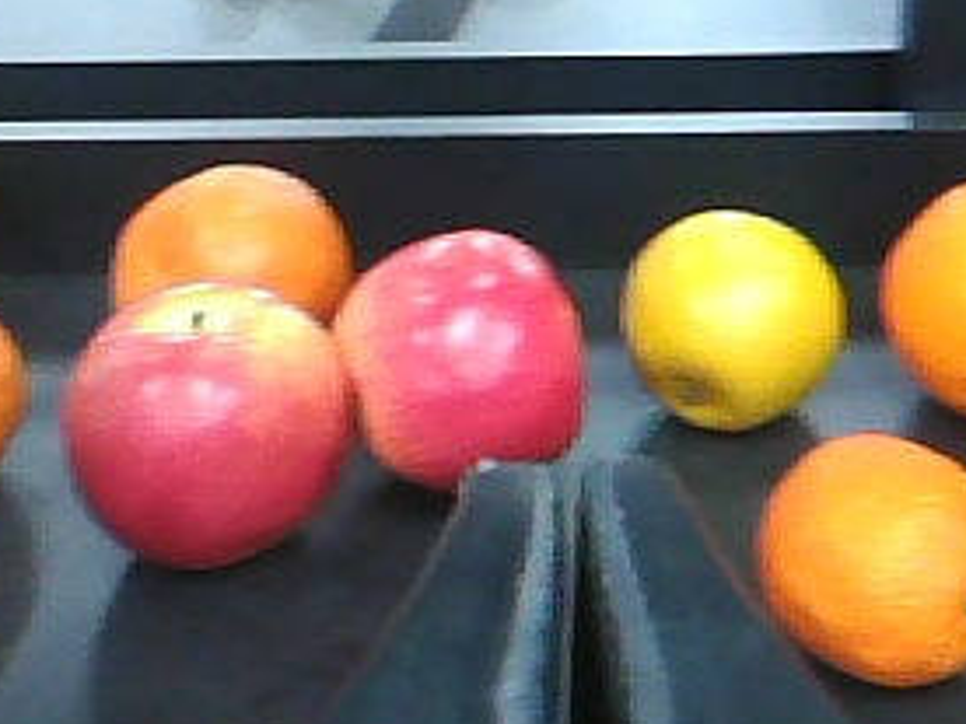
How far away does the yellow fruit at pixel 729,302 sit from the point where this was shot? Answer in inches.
That's 25.3 in.
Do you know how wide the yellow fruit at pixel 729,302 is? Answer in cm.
Somewhere near 8.2 cm.
